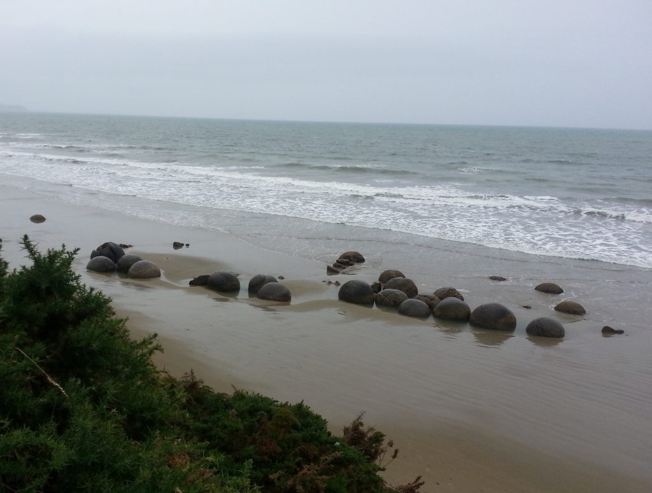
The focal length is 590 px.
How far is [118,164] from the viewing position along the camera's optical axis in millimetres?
42250

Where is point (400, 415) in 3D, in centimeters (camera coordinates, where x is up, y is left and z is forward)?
(-210, -93, 732)

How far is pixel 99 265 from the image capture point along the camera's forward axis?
537 inches

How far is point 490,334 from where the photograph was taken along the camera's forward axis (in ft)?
35.7

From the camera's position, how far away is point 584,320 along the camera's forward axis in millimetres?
12047

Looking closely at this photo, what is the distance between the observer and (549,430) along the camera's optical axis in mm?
7238

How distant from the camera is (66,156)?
46844 mm

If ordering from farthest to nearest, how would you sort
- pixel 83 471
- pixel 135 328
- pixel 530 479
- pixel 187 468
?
pixel 135 328
pixel 530 479
pixel 187 468
pixel 83 471

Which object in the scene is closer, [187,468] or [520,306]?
[187,468]

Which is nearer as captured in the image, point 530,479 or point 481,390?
point 530,479

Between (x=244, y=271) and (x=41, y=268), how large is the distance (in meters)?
9.73

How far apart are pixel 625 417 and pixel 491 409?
1800 mm

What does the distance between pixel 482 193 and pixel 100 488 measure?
29.8 m

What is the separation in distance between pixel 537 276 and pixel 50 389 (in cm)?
1341

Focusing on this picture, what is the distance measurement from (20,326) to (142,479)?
5.37 feet

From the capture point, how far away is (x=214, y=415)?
5438 millimetres

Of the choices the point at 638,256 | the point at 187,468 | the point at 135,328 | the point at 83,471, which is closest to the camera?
the point at 83,471

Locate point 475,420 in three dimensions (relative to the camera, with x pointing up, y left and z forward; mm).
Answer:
(-2172, -1873, 7344)

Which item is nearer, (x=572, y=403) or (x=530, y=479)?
(x=530, y=479)

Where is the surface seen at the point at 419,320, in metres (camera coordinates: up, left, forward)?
(-1.44, -1.82, 11.49)

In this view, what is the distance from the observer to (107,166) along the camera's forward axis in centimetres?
4044

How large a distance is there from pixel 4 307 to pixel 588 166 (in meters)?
52.9

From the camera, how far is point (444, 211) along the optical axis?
81.5 ft
